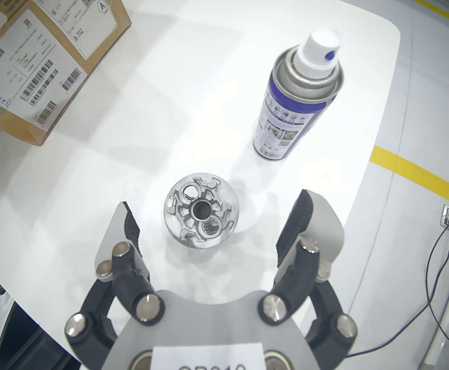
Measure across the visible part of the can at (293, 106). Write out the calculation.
Physical size ≈ 4.0 cm
Opposite edges: (264, 95), (319, 117)
Apparent size = sqrt((319 - 264)^2 + (117 - 95)^2) = 59 px
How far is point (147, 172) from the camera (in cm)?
19.7
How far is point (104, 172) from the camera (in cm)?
20.1
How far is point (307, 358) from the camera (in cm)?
4.8
